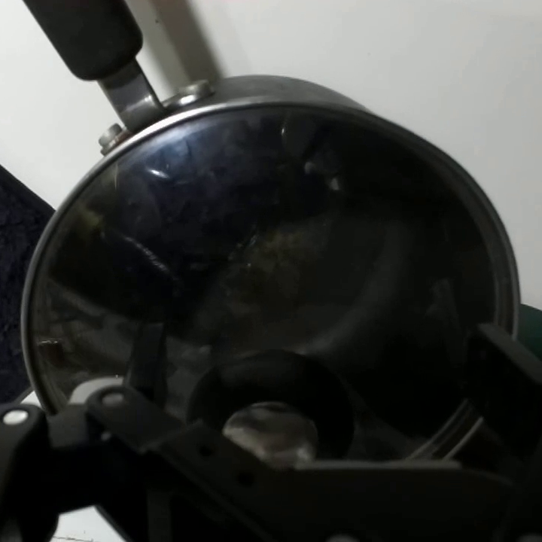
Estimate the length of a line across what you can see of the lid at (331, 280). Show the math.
Actual span ≈ 17.7 cm
Endpoints: (45, 232), (515, 311)
Span in the image = √((515 − 45)² + (311 − 232)²) = 477 px
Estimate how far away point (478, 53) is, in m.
0.284
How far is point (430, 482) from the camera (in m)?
0.092
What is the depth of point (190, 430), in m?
0.096
